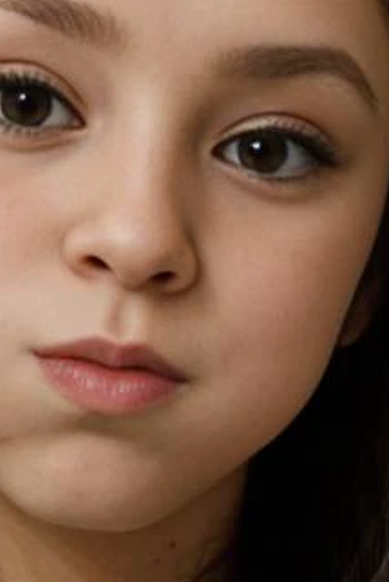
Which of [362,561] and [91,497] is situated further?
[362,561]

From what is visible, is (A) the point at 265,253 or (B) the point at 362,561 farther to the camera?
(B) the point at 362,561

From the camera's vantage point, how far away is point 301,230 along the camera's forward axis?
73 cm

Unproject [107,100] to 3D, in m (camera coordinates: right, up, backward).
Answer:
(-0.03, 0.07, -0.70)

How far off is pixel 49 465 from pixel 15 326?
0.05 meters

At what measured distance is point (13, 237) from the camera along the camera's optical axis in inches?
27.1

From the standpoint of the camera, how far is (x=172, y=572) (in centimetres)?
81

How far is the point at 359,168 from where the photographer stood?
30.1 inches

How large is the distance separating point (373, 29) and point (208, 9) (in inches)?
3.9

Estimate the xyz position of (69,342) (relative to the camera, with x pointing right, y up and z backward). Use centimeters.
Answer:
(-4, -2, -67)

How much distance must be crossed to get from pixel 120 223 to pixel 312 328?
0.10m

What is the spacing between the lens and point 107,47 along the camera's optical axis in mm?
693

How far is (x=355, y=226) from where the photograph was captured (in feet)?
2.49

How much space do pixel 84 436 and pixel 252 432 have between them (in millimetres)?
70

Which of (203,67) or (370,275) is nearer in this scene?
(203,67)

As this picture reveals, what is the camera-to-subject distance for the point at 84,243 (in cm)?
67

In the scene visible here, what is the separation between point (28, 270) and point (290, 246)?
10 centimetres

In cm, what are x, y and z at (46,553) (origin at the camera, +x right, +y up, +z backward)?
(-6, -11, -78)

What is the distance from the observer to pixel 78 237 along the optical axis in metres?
0.67

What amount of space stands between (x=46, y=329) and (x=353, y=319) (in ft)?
0.74

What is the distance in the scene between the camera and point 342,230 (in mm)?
750
